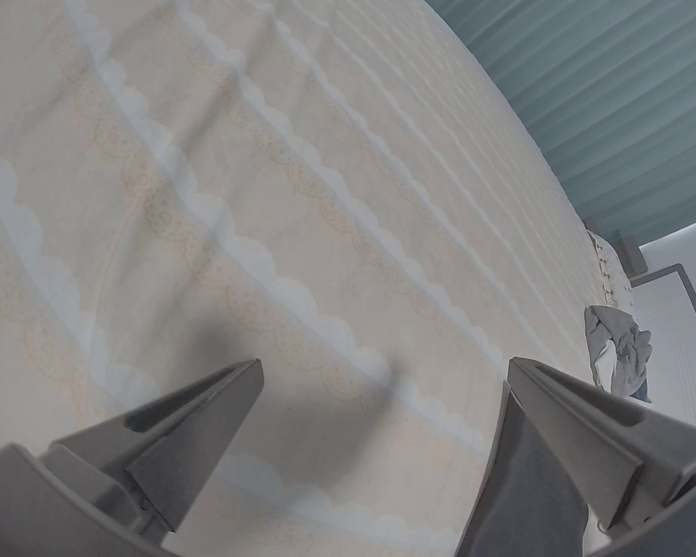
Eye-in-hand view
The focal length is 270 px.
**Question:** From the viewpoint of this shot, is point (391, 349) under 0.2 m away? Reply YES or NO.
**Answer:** YES.

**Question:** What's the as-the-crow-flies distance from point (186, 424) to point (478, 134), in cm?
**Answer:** Roughly 50.7 cm.

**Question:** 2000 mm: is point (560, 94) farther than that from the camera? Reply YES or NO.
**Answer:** NO.

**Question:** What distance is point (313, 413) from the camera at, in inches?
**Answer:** The depth is 4.9 in.

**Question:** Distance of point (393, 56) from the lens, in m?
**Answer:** Point (393, 56) sits about 0.290 m away.

